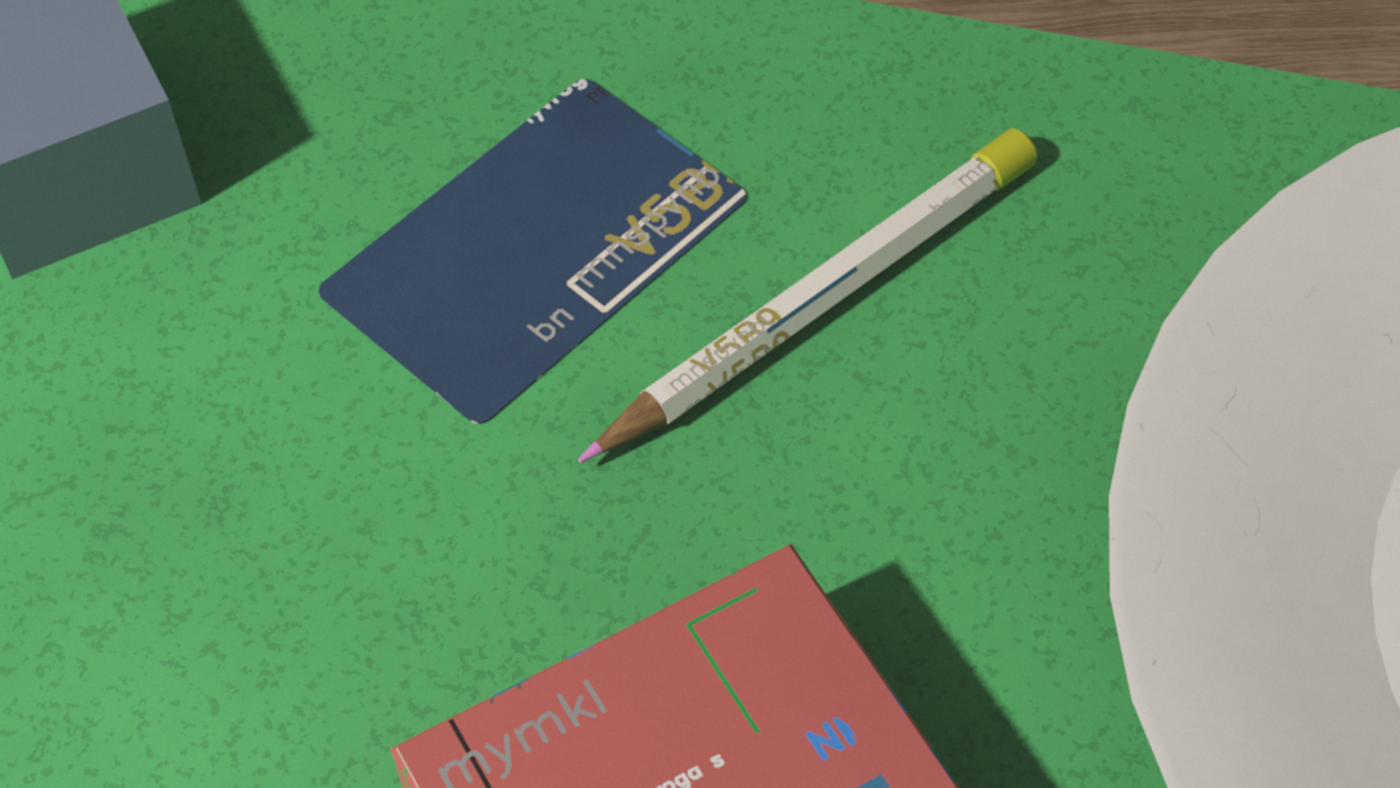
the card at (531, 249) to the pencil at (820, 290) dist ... 6.8 cm
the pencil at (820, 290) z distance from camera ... 51.2 cm
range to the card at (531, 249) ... 53.1 cm
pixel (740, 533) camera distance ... 48.9 cm
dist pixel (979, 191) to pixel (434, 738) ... 18.3 cm
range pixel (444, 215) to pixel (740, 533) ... 10.7 cm
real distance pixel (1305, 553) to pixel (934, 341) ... 9.3 cm
